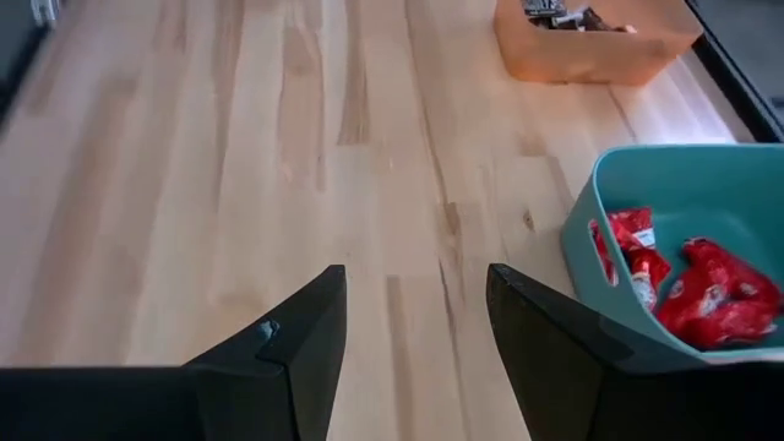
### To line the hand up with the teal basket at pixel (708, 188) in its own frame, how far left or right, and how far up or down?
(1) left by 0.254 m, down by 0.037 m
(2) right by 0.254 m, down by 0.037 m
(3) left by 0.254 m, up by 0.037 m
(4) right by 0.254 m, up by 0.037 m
2

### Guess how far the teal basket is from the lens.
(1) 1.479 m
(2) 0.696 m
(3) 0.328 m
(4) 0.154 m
3

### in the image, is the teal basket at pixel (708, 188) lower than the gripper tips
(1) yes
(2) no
2

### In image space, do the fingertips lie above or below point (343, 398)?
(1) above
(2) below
1

